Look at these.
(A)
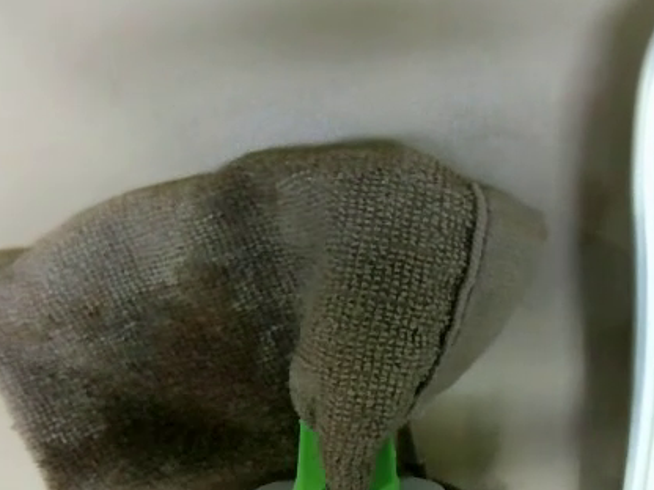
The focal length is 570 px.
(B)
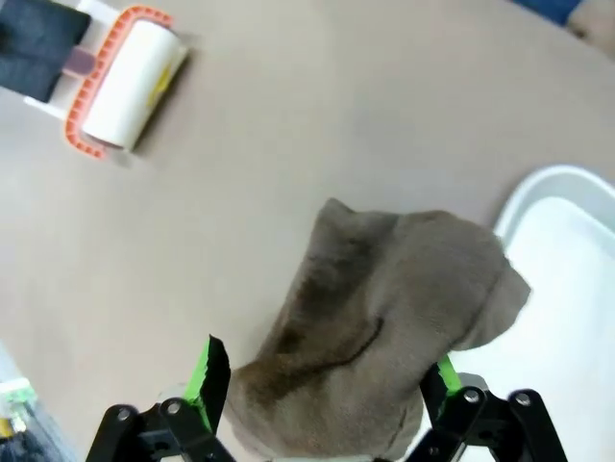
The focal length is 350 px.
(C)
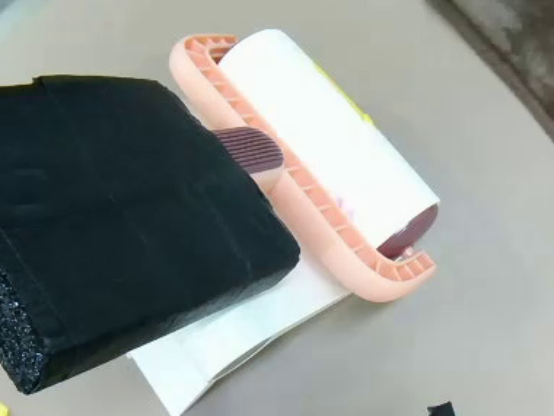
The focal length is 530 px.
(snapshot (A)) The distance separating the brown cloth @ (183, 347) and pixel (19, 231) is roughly 6.0 centimeters.
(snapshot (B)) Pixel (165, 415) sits 9.2 centimeters from the camera.
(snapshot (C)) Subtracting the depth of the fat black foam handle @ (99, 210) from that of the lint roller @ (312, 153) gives 8.0 centimeters.
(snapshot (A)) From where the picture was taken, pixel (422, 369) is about 11.9 centimeters away.
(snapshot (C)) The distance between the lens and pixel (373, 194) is 18.8 centimeters.
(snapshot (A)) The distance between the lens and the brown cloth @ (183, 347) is 14.2 centimeters.
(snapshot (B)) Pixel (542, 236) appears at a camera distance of 19.0 centimeters.
